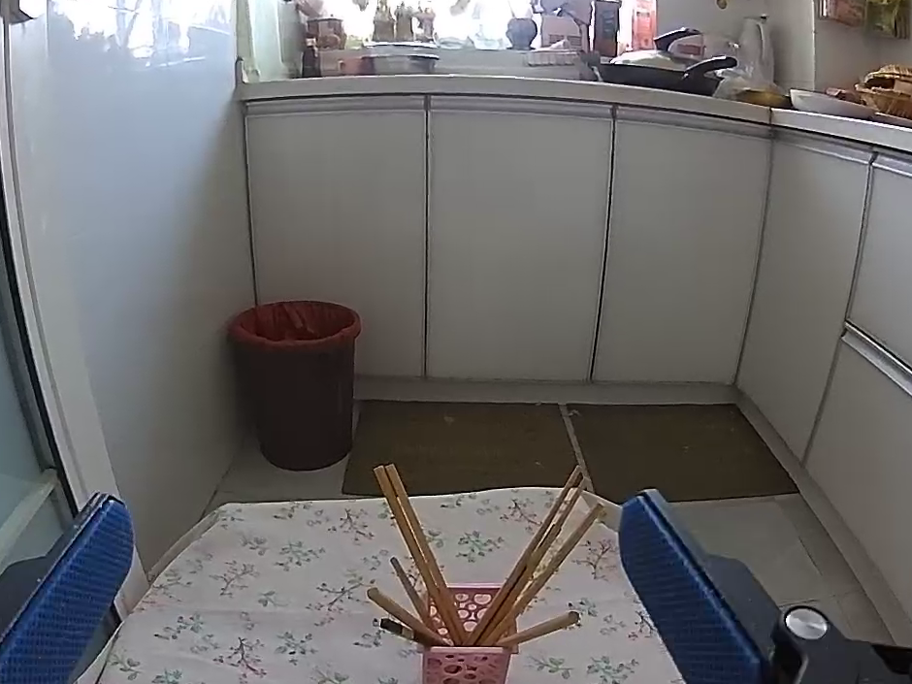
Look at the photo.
[INFO] the brown bin near (290, 348) width estimate: 23.3 cm
[INFO] nearer to lens (the wooden chopstick near (522, 637) / the brown bin near (290, 348)): The wooden chopstick
[INFO] the brown bin near (290, 348) actual length: 36.6 cm
[INFO] the pink holder near (463, 681)–the wooden chopstick near (522, 637) distance: 8.1 cm
